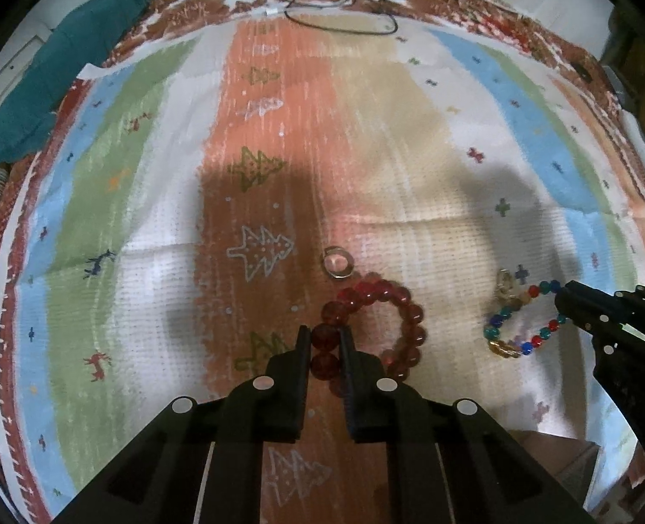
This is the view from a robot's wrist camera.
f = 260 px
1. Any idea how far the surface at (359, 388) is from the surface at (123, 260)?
About 17.9 centimetres.
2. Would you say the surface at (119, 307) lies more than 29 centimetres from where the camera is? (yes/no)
No.
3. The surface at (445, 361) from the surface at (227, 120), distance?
About 24.8 centimetres.
